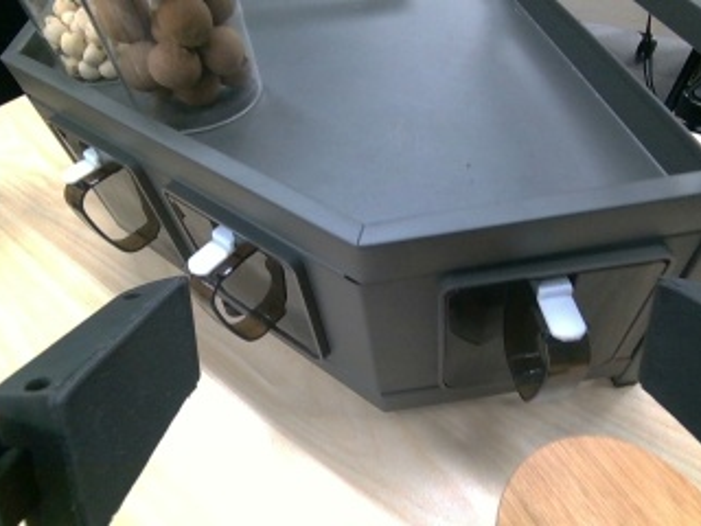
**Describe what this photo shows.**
A dark grey, angled tray-like unit stands on a light wood-grain surface, with dark translucent loops and white tabs on its sides. Clear containers holding brown and cream-coloured round items sit at the upper left. Black gripper fingers reach in from the left and right edges, and a round-edged wooden piece is at the lower right.

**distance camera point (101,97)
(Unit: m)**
Looks like 0.227 metres.

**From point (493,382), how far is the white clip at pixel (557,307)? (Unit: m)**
Looks like 0.072 metres.

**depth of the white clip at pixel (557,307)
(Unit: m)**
Close to 0.149 metres.

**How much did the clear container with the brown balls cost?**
The photo can't tell us what that container cost.

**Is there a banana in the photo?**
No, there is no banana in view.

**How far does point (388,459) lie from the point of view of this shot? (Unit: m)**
About 0.218 metres from the camera.

